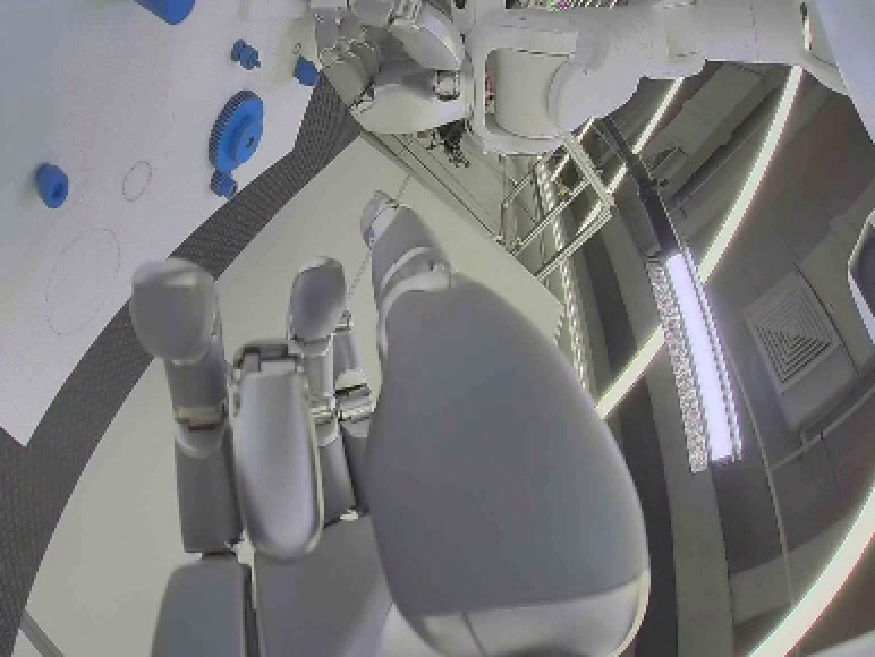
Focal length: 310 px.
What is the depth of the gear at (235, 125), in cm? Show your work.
Real size: about 5.3 cm
Edge pixels: (235, 94), (235, 168)
Size in pixels = 168 - 94 = 74 px
Depth = focal length * real size / size in pixels = 310 * 5.3 / 74 = 22.2 cm
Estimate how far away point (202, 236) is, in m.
0.294
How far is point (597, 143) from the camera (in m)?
3.232
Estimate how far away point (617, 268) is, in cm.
240.6
